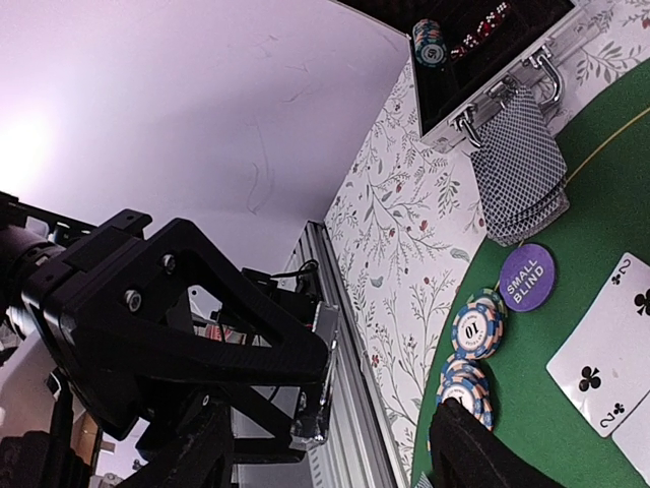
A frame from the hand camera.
Estimate depth: the purple round small-blind disc. [inches] Just the number.
Answer:
8.0
Quick one: is the purple round small-blind disc leftward of the tool tip?
Answer:
Nope.
